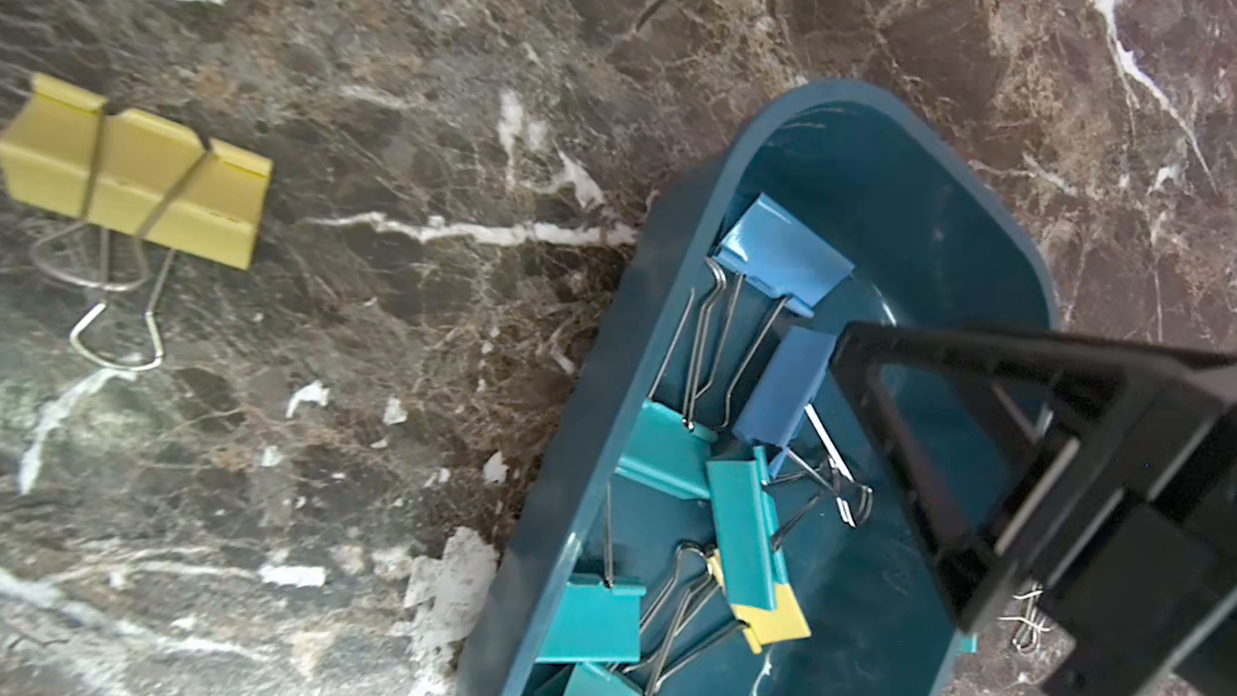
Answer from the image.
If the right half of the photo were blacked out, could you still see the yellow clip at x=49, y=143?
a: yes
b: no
a
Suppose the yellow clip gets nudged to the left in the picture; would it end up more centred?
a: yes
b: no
b
